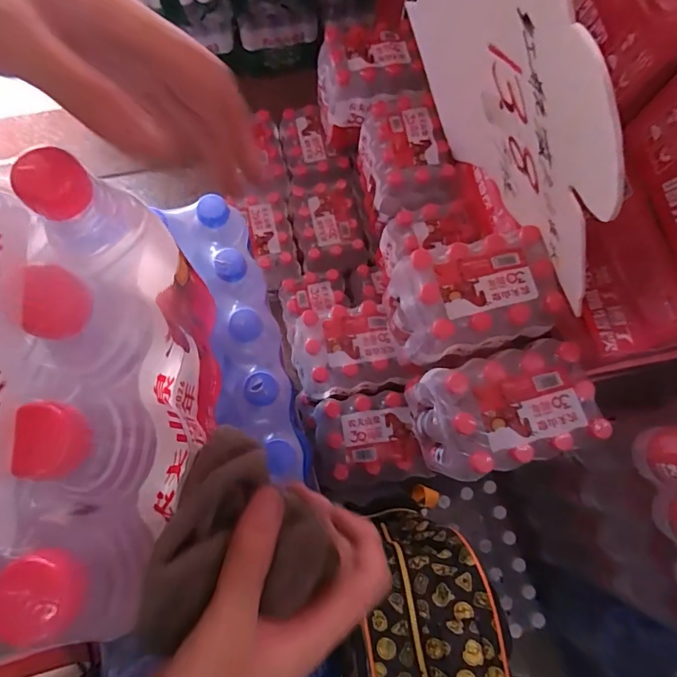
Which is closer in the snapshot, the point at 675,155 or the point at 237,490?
the point at 237,490

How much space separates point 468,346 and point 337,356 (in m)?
0.26

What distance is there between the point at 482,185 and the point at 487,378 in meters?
0.47

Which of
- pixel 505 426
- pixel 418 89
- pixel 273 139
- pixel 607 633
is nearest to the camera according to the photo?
pixel 505 426

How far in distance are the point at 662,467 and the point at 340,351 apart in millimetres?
543

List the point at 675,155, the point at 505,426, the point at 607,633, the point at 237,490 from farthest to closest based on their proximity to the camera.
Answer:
the point at 607,633 > the point at 505,426 > the point at 675,155 > the point at 237,490

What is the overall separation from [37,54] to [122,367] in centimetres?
13.8

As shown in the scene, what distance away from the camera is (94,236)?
0.785ft

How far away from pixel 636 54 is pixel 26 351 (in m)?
0.67

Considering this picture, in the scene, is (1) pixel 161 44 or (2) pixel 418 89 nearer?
(1) pixel 161 44

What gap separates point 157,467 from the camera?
244 millimetres

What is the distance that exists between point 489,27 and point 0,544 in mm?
828

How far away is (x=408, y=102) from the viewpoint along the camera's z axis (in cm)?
104.3

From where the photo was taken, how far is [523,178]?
2.355ft

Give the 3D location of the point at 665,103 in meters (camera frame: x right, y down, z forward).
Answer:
(0.360, -0.259, 0.516)

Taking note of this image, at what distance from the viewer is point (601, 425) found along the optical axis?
66.4 centimetres

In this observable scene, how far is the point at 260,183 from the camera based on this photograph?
1179mm

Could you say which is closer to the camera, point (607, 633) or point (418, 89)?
point (607, 633)

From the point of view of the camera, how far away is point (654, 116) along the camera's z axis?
1.753ft

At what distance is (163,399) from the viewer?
0.891 ft

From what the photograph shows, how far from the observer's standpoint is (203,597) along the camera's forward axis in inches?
8.09

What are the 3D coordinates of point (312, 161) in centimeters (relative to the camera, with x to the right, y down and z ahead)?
(-7.2, -49.0, 128.1)

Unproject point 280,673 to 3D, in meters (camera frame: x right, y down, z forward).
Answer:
(-0.025, 0.145, 0.196)
